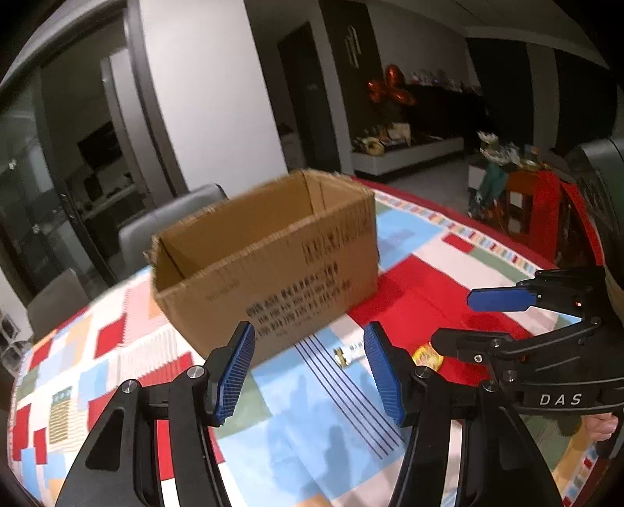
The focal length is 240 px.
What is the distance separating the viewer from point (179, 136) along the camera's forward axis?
3.228ft

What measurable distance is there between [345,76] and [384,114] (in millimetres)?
655

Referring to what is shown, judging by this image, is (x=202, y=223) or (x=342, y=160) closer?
(x=202, y=223)

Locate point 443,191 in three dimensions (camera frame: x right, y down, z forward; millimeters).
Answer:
(1378, -752, 2099)

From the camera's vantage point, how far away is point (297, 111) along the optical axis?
2.922 meters

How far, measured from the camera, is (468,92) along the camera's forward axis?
2480 millimetres

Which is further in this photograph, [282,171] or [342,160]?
[342,160]

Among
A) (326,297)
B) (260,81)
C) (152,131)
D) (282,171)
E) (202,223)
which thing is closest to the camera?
(326,297)

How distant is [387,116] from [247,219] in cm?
274.1

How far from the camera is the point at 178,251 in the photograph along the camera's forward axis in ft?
0.944

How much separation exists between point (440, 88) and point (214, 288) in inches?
149.09

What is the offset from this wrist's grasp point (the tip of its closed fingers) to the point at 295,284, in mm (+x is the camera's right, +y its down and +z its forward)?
(-13, -16, 98)

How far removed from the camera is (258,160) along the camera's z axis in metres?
1.278

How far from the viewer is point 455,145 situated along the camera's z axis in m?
2.600

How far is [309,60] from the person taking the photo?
2.051 m

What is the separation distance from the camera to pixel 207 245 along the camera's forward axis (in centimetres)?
30.8

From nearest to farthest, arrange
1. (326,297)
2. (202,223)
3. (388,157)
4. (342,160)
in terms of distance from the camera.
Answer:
(326,297) → (202,223) → (388,157) → (342,160)

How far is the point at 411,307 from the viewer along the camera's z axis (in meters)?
0.288

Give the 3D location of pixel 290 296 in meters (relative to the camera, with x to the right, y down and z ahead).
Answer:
(-0.018, 0.030, 0.233)

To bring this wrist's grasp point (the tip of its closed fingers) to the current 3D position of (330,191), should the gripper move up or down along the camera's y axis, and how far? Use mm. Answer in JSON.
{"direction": "up", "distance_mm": 131}

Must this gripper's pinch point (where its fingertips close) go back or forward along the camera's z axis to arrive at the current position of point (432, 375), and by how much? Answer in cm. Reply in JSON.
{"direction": "back", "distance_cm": 5.9}

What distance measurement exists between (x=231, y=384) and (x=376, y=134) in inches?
109.81

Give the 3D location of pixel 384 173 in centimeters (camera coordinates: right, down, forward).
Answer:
(82.3, -99.7, 238.4)

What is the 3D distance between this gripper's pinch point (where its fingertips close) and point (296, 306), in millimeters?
117

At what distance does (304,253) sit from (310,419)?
0.542 ft

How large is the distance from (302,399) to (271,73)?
3790mm

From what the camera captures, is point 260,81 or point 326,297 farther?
point 260,81
